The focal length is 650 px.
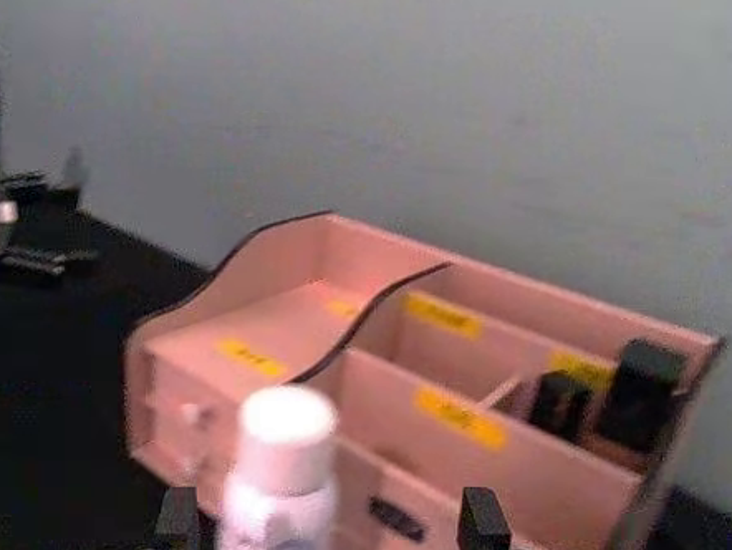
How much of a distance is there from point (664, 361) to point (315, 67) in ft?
1.310

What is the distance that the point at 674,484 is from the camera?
1.570ft

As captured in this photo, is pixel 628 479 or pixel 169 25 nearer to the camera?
pixel 628 479

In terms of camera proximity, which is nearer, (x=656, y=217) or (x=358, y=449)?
(x=358, y=449)

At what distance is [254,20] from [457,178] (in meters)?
0.257

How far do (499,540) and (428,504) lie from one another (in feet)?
0.471

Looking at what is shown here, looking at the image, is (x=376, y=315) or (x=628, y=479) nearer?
(x=628, y=479)

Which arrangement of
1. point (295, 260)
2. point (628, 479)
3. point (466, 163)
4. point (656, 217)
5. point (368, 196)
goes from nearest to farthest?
point (628, 479), point (656, 217), point (295, 260), point (466, 163), point (368, 196)

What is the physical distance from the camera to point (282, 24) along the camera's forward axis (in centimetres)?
59.6

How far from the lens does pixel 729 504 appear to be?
461 mm

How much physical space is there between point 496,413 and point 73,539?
236mm

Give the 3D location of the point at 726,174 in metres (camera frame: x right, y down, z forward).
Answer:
(0.218, -0.061, 0.422)

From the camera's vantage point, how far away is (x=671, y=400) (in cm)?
30.1

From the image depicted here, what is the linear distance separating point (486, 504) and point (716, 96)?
35.5 cm

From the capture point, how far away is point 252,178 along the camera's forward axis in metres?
0.663

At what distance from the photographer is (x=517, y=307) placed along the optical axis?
16.74 inches

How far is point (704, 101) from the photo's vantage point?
41.9 cm

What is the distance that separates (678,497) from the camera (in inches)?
17.57

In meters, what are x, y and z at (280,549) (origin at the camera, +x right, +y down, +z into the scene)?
(-0.031, 0.098, 0.228)

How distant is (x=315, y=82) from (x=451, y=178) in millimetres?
159

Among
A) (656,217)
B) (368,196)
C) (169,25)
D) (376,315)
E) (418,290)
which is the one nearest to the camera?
(376,315)

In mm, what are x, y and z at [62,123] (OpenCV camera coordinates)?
(-412, -207, 854)

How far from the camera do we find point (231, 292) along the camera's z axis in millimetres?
437
